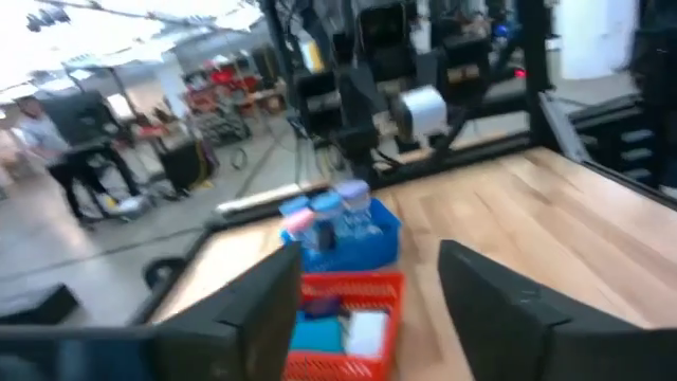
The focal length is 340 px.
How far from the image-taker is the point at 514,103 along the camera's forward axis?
887 millimetres

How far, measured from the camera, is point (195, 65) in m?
4.779

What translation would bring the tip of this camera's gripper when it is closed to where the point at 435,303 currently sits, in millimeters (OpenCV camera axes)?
(96, 105, 278)

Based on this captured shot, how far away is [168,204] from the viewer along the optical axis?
13.337 feet

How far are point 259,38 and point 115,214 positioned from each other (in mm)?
3031

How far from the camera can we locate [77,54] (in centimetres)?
434.0

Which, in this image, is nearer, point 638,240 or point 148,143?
point 638,240

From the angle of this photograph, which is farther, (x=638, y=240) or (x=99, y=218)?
(x=99, y=218)

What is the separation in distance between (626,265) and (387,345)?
0.273m

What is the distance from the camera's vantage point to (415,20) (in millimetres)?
327

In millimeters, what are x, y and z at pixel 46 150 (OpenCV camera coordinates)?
(-2956, -427, 3386)

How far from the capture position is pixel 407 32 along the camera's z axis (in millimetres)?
330

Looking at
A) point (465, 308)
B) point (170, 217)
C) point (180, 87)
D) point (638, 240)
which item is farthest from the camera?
point (180, 87)

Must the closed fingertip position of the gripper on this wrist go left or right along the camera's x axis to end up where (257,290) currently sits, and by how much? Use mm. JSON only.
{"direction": "left", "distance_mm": 27}

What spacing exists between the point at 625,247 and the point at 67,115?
4.455m

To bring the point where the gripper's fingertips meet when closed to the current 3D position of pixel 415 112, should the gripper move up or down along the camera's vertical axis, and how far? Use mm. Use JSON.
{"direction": "up", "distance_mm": 78}

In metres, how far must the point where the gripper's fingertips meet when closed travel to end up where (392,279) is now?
0.274

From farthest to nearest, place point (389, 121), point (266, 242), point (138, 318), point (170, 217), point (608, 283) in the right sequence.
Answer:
point (170, 217)
point (266, 242)
point (138, 318)
point (608, 283)
point (389, 121)

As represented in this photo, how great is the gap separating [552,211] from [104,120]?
14.466 feet

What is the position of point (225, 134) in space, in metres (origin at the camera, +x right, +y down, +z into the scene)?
(-1.750, -0.886, 5.172)

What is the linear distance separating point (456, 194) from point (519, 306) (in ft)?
1.856

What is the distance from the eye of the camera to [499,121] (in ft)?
2.762

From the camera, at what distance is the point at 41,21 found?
415.2 centimetres

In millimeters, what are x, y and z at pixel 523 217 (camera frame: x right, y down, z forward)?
(259, 34, 486)

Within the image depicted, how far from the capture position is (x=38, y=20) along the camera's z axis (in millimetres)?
4151

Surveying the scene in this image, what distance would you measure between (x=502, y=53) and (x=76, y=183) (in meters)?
4.558

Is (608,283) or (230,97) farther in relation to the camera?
(230,97)
